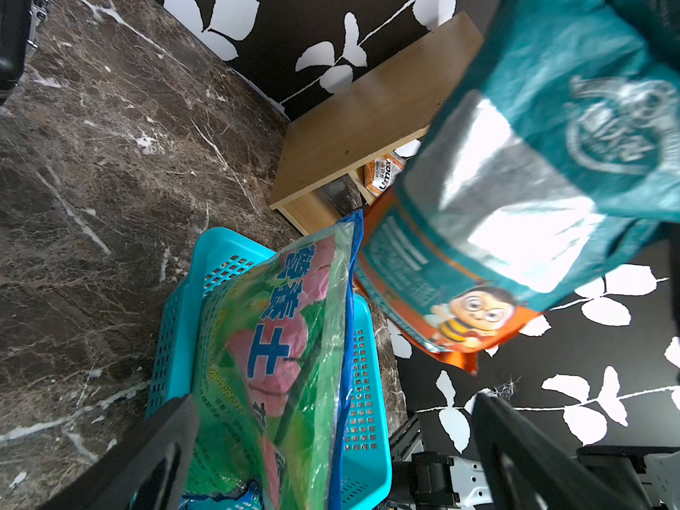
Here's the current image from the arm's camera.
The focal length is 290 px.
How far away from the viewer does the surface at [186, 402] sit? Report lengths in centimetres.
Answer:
About 8.9 centimetres.
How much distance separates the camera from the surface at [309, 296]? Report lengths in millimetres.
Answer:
Depth: 166 millimetres.
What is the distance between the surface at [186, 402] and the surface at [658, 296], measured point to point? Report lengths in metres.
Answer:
About 0.969 metres apart.
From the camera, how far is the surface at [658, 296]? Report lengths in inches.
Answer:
26.3 inches.
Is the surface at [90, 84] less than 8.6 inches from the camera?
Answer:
No.
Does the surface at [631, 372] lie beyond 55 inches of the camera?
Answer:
No.
